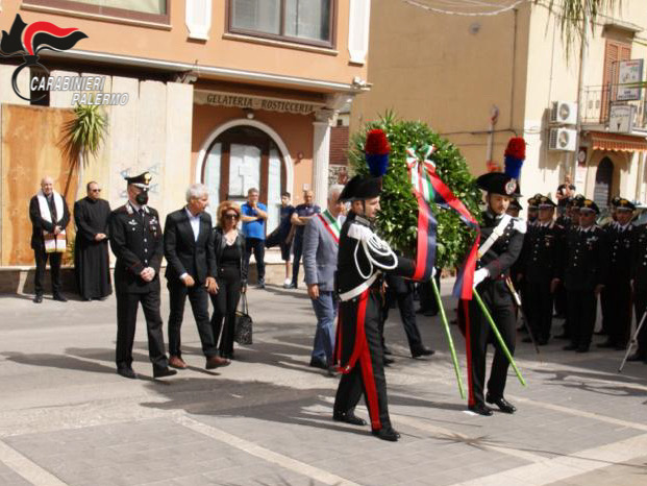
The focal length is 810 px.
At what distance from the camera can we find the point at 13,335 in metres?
10.0

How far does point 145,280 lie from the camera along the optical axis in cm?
791

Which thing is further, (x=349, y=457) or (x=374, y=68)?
(x=374, y=68)

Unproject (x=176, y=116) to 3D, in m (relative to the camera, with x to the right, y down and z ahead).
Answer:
(-2.70, -2.33, 14.93)

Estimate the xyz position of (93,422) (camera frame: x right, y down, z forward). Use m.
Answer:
(-1.83, 1.43, 6.45)

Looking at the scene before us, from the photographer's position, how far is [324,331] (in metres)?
8.51

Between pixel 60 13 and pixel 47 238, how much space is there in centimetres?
402

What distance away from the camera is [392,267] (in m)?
6.32

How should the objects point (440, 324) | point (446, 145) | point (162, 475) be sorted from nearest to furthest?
point (162, 475), point (446, 145), point (440, 324)

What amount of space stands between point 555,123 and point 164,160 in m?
13.4

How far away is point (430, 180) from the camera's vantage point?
24.0 feet

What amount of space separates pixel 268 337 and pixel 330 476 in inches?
207

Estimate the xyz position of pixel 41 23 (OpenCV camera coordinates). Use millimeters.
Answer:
(-4713, -3662, 13578)

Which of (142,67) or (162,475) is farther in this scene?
(142,67)

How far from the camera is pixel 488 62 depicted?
24221 millimetres

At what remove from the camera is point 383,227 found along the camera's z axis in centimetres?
737

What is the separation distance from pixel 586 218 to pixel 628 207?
1.98ft

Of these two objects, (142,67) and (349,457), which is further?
(142,67)

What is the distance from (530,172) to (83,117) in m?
14.5

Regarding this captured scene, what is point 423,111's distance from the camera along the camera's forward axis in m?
26.2

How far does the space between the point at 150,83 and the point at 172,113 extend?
672mm

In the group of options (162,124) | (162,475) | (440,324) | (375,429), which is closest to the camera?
(162,475)

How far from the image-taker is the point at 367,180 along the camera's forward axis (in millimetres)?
6459
